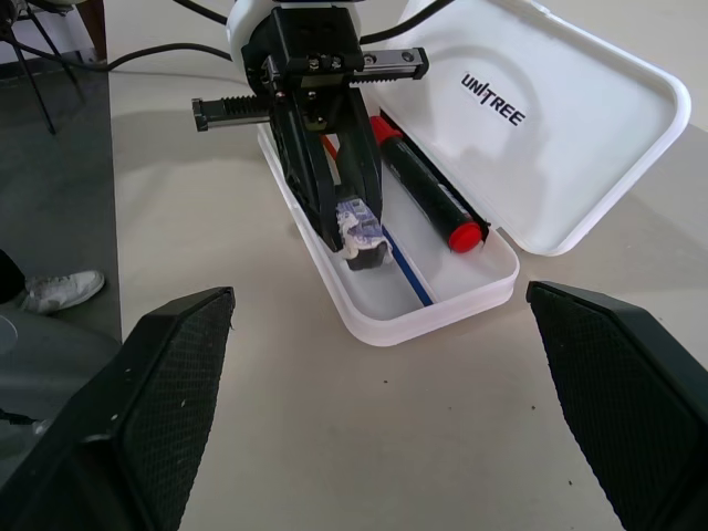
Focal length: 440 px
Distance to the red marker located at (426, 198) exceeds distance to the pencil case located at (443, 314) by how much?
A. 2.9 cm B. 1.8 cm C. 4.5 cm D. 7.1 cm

C. 4.5 cm

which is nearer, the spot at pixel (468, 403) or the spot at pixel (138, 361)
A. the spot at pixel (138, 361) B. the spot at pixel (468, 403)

A. the spot at pixel (138, 361)

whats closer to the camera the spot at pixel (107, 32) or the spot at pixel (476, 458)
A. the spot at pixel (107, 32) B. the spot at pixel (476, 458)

B. the spot at pixel (476, 458)

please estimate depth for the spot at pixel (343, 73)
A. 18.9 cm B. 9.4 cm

A. 18.9 cm

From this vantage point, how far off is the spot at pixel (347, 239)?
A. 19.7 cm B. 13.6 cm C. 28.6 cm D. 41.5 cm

A. 19.7 cm

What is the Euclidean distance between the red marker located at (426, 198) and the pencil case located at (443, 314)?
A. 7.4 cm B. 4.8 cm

A. 7.4 cm

